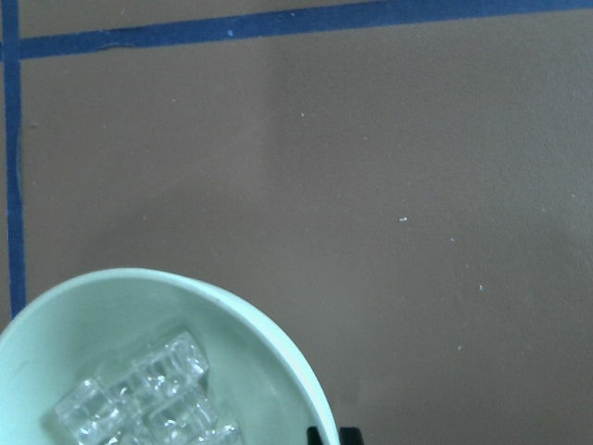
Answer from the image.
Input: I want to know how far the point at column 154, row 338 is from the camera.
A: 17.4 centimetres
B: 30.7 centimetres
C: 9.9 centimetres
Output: A
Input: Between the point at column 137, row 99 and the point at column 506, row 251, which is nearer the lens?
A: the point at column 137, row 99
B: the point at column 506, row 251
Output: B
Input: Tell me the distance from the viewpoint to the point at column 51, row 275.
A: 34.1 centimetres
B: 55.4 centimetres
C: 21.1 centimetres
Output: C
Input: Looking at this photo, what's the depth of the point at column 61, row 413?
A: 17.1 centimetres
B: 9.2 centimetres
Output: A
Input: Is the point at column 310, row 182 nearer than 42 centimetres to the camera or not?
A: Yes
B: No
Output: A
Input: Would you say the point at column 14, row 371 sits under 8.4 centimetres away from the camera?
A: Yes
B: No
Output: B
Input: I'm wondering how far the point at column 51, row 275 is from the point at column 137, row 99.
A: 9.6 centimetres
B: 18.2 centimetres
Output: A
